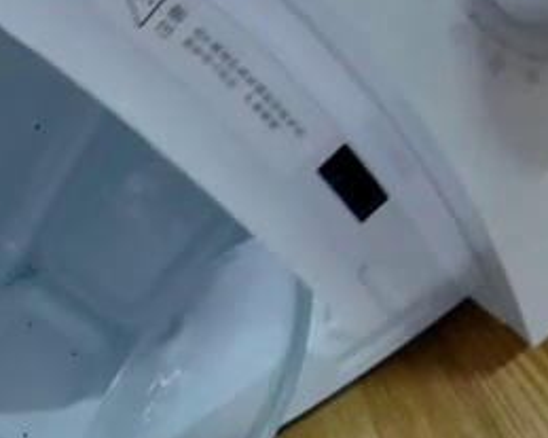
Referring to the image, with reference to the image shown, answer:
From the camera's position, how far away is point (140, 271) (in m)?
0.355

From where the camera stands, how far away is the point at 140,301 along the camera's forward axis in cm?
36.4

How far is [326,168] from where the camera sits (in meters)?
0.097

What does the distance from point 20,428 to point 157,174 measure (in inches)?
11.29

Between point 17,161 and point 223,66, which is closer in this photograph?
point 223,66

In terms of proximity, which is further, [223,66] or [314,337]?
[314,337]

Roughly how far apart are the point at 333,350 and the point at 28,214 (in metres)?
0.328

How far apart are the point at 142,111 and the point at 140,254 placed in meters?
0.295

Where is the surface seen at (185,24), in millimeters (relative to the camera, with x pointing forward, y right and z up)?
(82, -21, 53)

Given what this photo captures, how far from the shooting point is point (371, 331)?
0.378 feet

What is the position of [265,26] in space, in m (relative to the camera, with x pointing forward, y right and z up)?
(0.084, -0.001, 0.051)

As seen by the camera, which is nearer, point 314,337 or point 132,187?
point 314,337

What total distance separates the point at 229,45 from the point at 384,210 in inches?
2.55

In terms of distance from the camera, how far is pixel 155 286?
36.2 cm

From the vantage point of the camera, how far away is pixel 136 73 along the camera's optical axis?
0.084m

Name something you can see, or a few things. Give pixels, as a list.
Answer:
- glass turntable plate (191, 381)

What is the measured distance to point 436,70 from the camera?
62 mm

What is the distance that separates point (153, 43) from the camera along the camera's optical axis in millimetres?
82
